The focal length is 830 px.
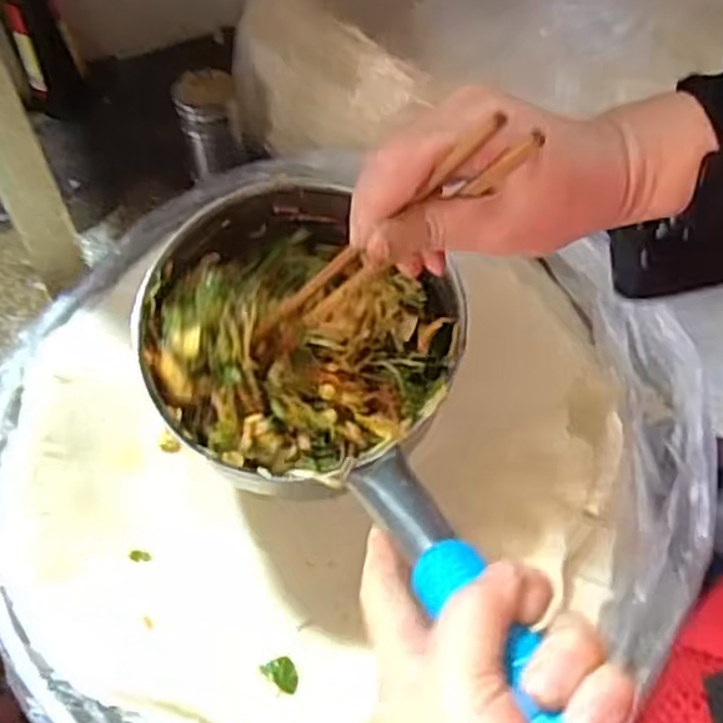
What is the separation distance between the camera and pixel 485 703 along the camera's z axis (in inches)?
9.56

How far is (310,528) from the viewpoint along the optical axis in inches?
19.83

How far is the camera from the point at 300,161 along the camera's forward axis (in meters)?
0.601

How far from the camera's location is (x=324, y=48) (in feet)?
1.945

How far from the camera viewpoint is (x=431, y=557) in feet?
1.022

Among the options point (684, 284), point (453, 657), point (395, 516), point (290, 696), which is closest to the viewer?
point (453, 657)

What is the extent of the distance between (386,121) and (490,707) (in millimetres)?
420

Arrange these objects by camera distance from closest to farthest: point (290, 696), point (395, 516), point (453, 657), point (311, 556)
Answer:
point (453, 657)
point (395, 516)
point (290, 696)
point (311, 556)

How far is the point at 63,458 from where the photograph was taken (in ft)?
1.597

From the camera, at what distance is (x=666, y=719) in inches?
15.18

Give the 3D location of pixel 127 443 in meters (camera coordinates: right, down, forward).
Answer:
(-0.142, 0.048, 0.512)

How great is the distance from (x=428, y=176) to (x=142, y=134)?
0.516m

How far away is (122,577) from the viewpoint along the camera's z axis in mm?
470

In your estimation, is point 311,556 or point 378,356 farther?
point 311,556

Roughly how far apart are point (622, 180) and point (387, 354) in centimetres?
16.0

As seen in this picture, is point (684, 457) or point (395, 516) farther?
point (684, 457)

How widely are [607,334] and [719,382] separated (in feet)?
0.436

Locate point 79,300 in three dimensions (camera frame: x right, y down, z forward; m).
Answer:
(-0.189, -0.043, 0.558)

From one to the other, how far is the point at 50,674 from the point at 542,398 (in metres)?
0.311

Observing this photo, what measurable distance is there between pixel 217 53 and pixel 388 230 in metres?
0.574

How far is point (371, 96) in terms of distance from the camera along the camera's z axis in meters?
0.573

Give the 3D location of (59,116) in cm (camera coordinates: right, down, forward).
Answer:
(-27.7, -22.7, 75.3)

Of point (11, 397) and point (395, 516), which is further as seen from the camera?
point (11, 397)
